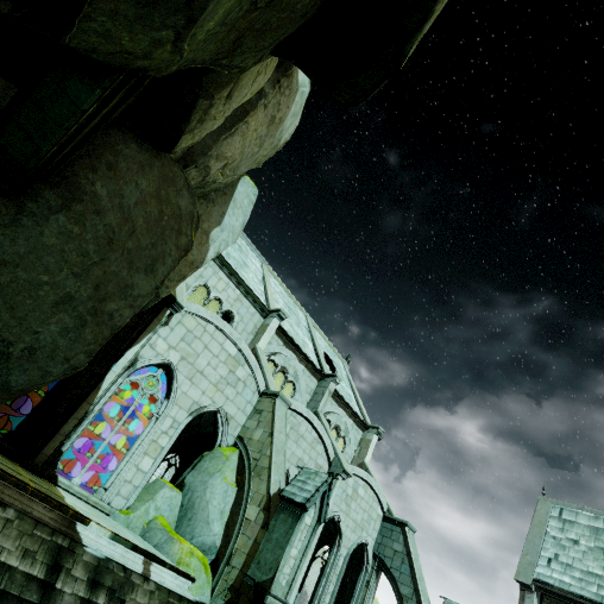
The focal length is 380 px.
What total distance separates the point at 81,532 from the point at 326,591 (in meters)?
13.8

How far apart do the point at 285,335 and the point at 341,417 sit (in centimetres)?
728

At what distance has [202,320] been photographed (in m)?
14.4

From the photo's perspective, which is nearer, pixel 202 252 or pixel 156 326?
pixel 202 252

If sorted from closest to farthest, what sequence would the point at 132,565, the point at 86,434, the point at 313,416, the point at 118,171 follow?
the point at 118,171 < the point at 132,565 < the point at 313,416 < the point at 86,434

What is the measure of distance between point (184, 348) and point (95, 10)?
12.3 metres

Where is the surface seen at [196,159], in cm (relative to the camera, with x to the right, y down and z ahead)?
(-218, -291, 770)

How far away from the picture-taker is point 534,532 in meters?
22.8

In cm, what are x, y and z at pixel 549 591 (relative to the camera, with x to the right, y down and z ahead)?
(1235, 1453, 1992)

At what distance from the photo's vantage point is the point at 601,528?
22.1m

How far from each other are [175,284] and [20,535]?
240 inches

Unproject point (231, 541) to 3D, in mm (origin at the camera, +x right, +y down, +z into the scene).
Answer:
(-2205, 7413, 11591)

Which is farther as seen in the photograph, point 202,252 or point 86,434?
point 86,434

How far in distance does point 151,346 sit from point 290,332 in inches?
452

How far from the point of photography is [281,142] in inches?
454

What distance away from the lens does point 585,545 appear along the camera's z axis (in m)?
21.5

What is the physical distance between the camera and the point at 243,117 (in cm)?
851

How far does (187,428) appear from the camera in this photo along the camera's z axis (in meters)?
28.3

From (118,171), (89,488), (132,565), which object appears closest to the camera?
(118,171)

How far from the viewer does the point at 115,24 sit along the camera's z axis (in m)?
2.53

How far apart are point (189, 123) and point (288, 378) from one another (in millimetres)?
18173

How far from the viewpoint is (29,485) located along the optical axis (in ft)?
27.6

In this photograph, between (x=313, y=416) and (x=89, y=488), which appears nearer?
(x=313, y=416)
